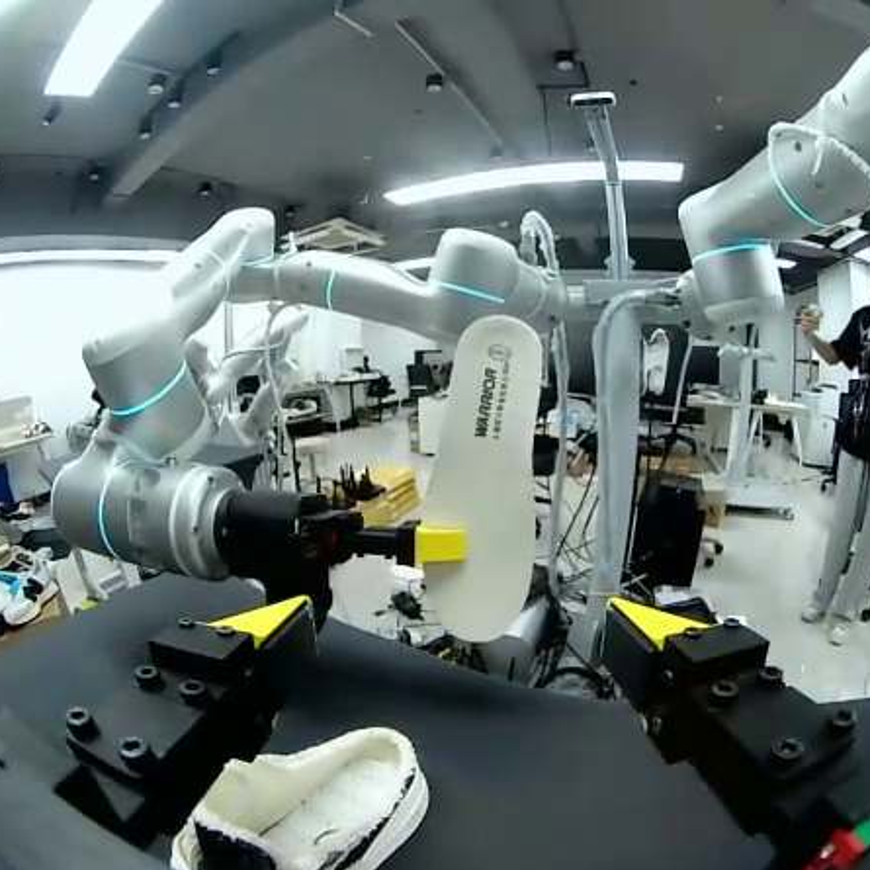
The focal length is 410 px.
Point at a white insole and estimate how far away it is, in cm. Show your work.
Position in the image: (487, 440)
Edges: (431, 476), (533, 480)
Size in the image = √((533 - 431)² + (480 - 476)²) = 102 px
Physical size ≈ 7.4 cm
Distance from the camera = focal length × physical size / size in the image = 410 × 7.4 / 102 = 29.7 cm
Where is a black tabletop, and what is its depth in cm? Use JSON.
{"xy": [538, 771], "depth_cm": 24.9}
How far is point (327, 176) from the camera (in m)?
3.886
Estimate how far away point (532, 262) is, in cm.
84.6
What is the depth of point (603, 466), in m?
0.957
